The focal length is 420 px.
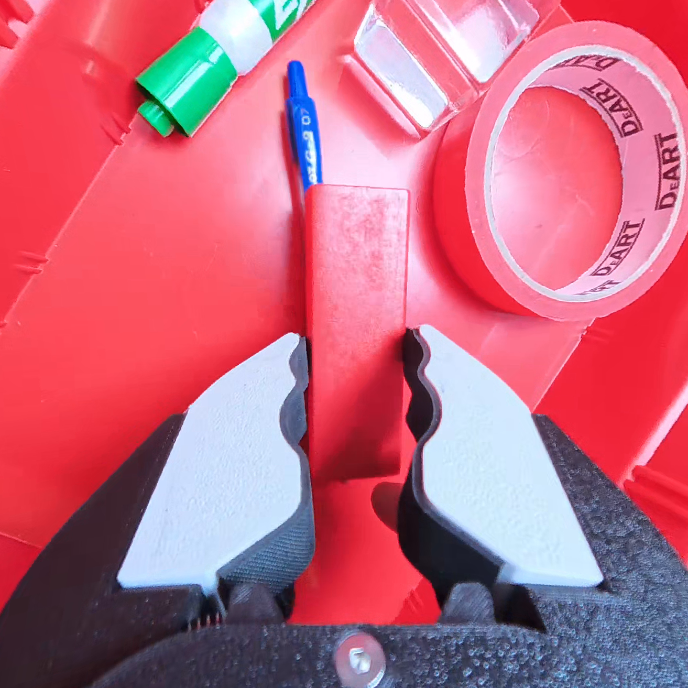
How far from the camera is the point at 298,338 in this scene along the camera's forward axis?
120 mm

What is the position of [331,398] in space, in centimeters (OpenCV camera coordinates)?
(-0.3, 1.7, 13.1)

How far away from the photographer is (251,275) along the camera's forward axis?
148 mm

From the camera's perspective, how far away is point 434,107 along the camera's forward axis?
5.32 inches

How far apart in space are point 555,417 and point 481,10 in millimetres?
140

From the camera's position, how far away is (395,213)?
0.121 metres

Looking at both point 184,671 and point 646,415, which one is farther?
point 646,415

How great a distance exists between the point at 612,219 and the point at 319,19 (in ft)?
0.444

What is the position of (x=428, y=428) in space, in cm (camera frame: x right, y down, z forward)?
(2.0, 2.0, 9.7)

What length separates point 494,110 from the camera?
0.132 m

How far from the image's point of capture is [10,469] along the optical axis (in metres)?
0.139

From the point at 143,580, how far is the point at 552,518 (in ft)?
0.211

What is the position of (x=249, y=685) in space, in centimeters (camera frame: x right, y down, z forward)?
(-1.1, 3.8, 4.6)

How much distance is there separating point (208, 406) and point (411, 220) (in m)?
0.101

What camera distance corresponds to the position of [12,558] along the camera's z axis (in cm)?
13.6

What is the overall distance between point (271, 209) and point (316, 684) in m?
0.132

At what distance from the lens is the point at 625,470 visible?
13.6 cm

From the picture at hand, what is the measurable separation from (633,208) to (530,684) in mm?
183

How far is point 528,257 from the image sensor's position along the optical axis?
17.0 centimetres
